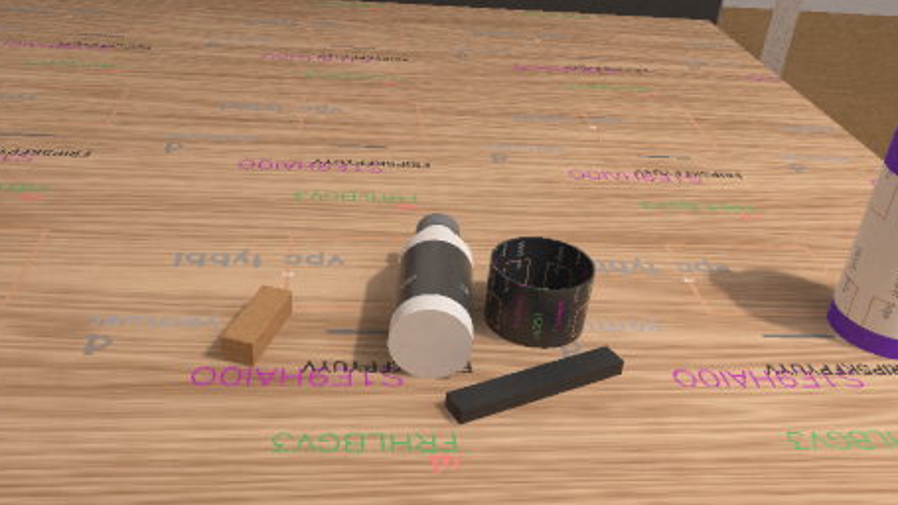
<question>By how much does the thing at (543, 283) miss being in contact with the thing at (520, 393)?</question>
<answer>2.0 cm.</answer>
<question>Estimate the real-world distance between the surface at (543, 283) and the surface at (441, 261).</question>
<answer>9.3 cm.</answer>
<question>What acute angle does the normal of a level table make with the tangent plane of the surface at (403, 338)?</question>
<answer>0 degrees.</answer>
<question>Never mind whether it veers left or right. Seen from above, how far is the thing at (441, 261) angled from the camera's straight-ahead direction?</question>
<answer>2 degrees.</answer>
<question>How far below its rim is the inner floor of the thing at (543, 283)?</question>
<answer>3.6 cm.</answer>
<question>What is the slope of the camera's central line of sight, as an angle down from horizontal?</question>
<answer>30 degrees.</answer>
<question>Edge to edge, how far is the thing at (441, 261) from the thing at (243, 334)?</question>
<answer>6.3 cm.</answer>
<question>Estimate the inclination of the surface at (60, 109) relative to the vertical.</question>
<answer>90 degrees.</answer>
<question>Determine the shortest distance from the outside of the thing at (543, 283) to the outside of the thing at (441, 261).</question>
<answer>0.9 cm.</answer>
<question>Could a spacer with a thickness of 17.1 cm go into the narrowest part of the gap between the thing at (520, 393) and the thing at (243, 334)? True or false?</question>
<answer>False.</answer>
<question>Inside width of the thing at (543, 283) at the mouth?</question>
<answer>6.2 cm.</answer>
